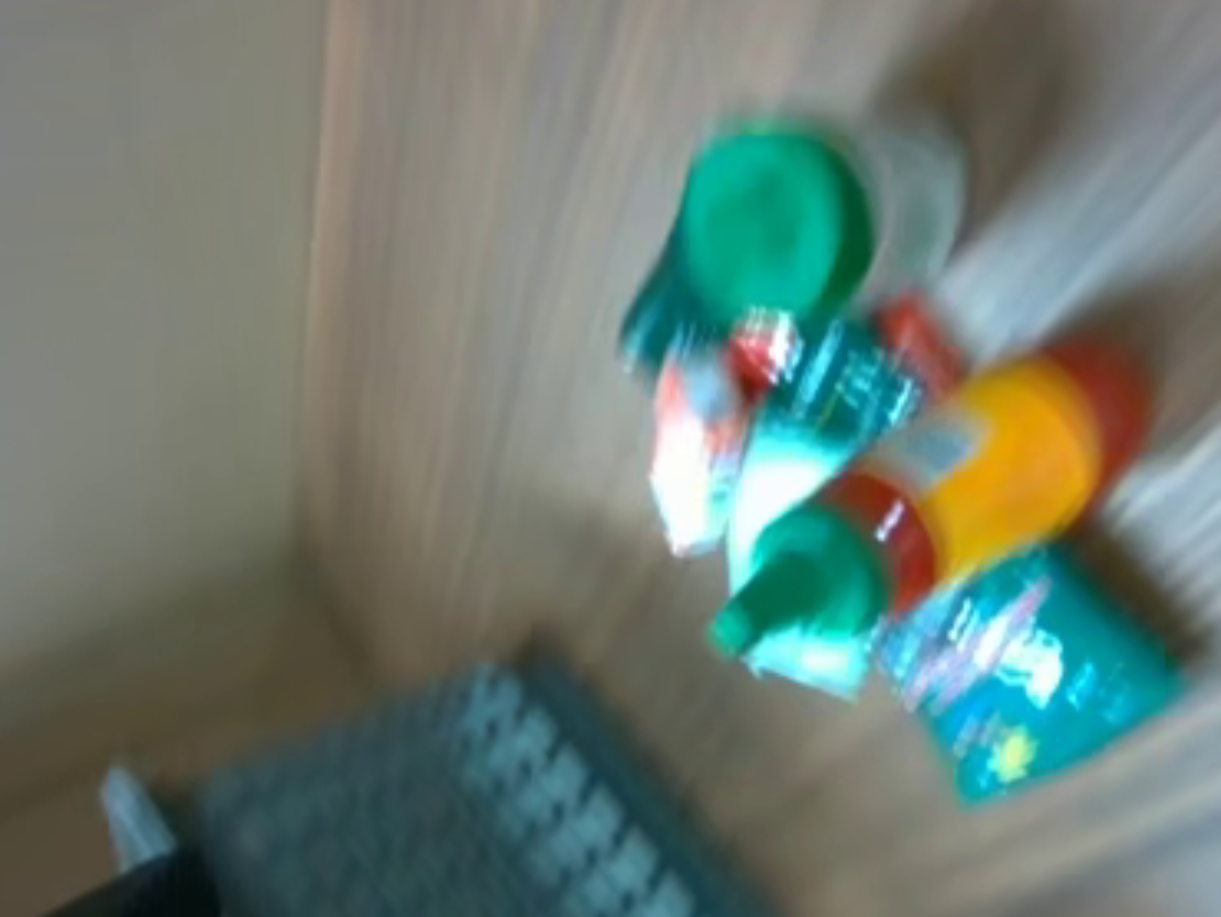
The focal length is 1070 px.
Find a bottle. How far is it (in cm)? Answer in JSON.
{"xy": [988, 473], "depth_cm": 30.9}
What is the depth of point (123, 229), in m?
0.678
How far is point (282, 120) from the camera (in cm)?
69.4
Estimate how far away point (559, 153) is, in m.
0.545
